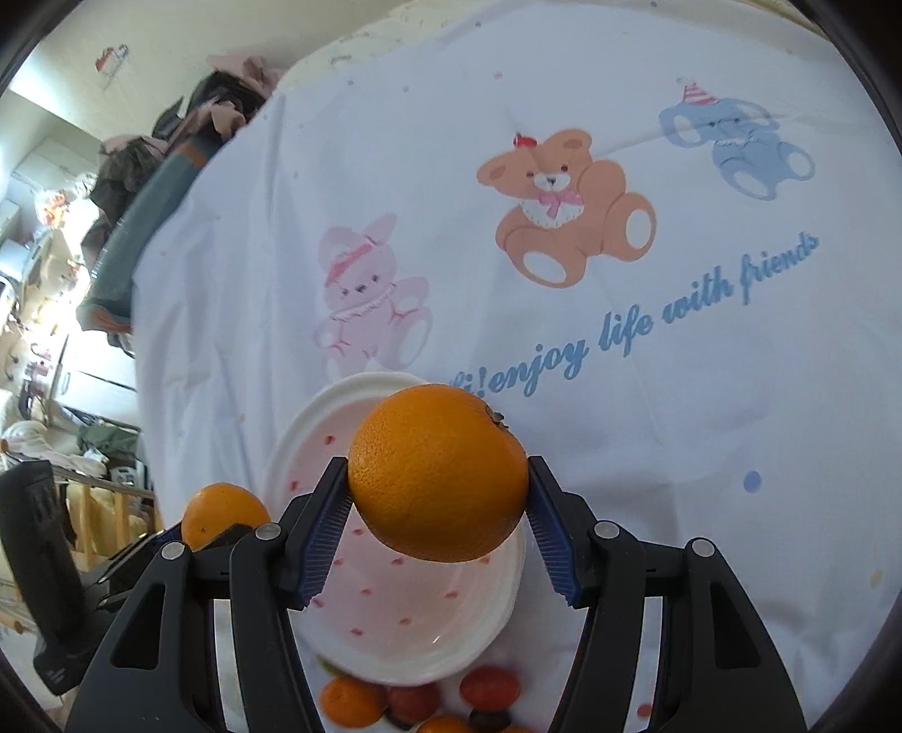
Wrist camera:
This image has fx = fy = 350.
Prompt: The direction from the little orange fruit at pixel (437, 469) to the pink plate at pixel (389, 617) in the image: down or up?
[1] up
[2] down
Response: 2

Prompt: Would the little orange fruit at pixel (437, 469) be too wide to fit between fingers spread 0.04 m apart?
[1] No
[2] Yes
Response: 2

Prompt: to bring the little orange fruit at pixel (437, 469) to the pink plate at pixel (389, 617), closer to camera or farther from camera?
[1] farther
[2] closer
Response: 1

